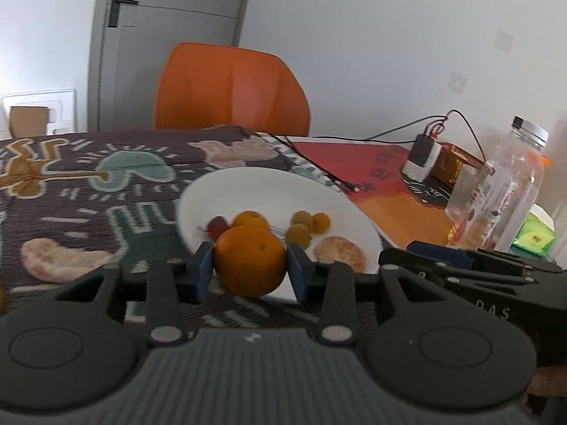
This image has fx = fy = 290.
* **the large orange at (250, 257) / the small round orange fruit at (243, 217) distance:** 0.152 m.
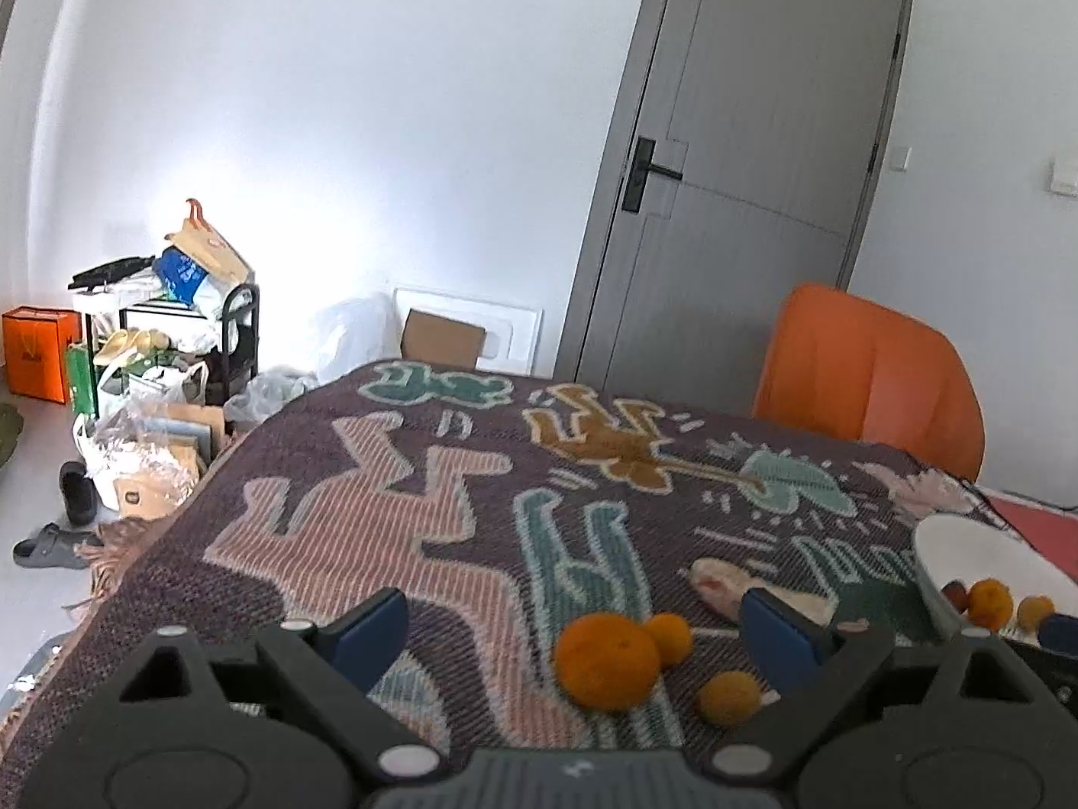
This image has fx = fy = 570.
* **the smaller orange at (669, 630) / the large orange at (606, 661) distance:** 0.046 m.
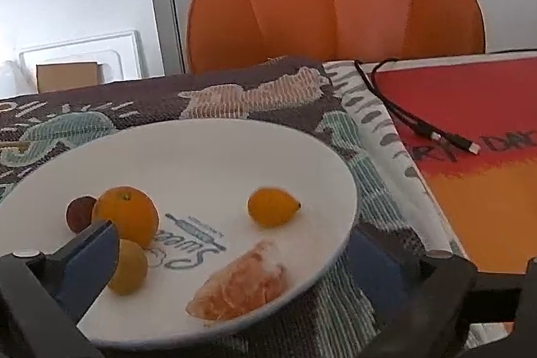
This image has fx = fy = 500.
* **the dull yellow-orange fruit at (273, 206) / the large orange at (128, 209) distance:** 0.078 m.
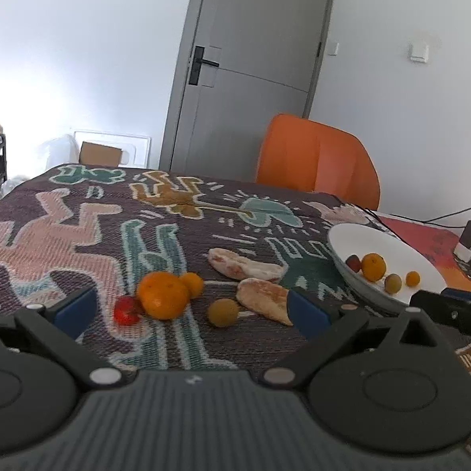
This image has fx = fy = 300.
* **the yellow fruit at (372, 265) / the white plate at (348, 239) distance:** 0.071 m.
